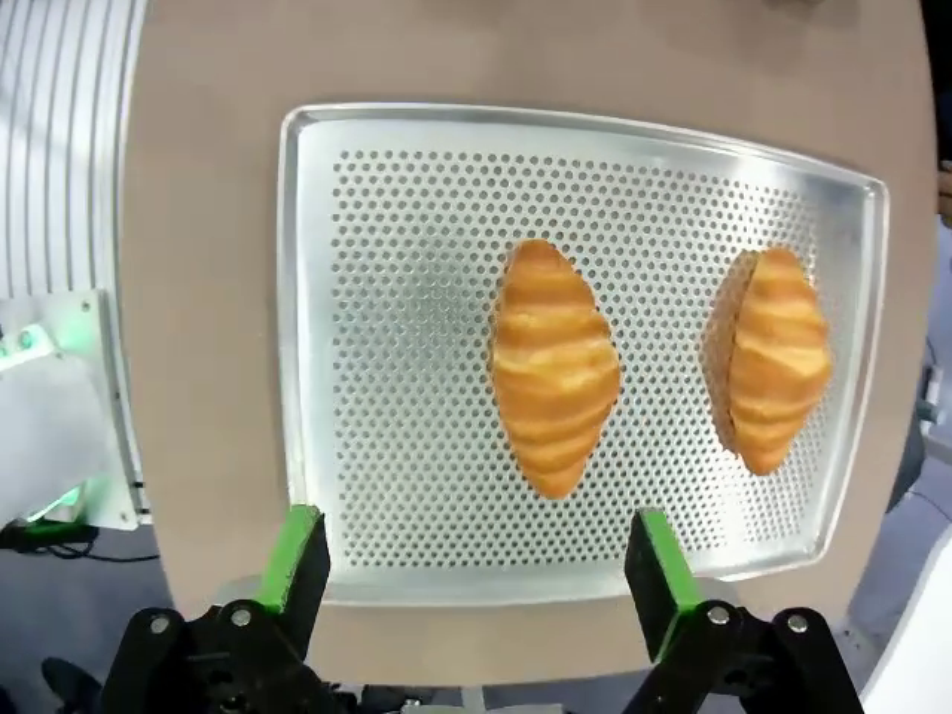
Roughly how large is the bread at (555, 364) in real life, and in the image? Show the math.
Physical size ≈ 13.9 cm
Opposite edges: (555, 249), (555, 497)
Size in pixels = 497 - 249 = 248 px
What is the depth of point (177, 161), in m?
0.268
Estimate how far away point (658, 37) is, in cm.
27.4
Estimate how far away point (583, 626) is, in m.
0.367
